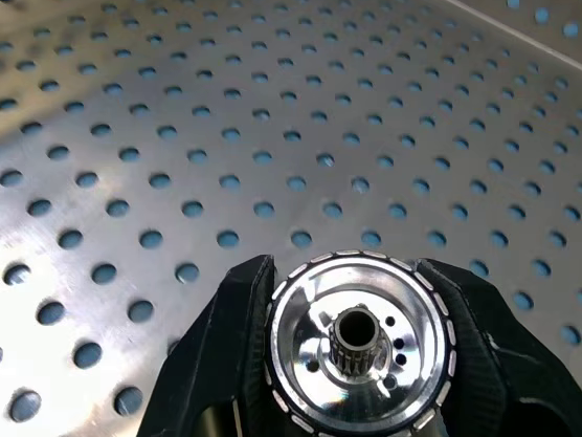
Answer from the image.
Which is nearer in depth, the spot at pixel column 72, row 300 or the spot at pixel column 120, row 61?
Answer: The spot at pixel column 72, row 300.
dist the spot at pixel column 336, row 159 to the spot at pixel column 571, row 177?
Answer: 9 cm.
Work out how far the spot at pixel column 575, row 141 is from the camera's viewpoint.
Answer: 17 cm.
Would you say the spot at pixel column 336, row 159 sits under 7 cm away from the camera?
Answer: No.
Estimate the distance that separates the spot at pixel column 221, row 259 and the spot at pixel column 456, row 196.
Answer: 9 cm.
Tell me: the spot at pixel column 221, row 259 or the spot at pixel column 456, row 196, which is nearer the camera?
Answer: The spot at pixel column 221, row 259.
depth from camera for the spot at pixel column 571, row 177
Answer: 16 cm.
